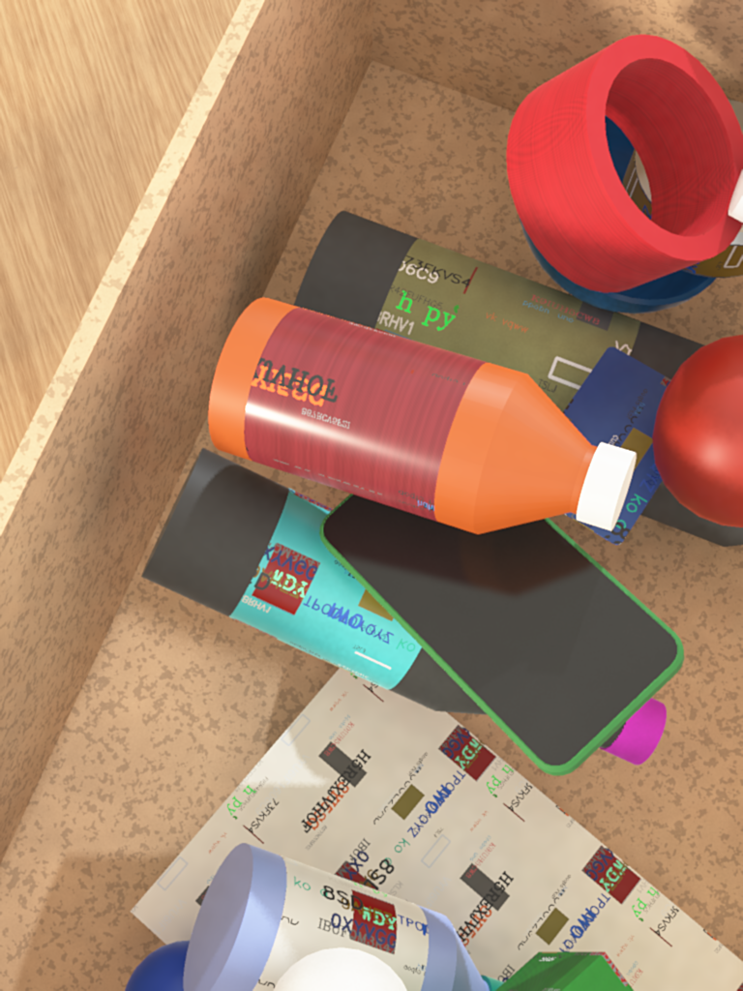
Depth-wise, the surface at (x=431, y=522) or the surface at (x=397, y=45): which comes first? Answer: The surface at (x=431, y=522)
Could you estimate how far the bottle at (x=405, y=424) is from the camera? Answer: 51.7 cm
Along the viewing direction, how far away is the phone at (x=514, y=623)? Answer: 54.2 cm
Find the distance between the bottle at (x=405, y=424) and the phone at (x=514, y=623). Answer: 8.9 cm
What's the distance from my viewpoint to the surface at (x=61, y=818)? Answer: 68.6 cm
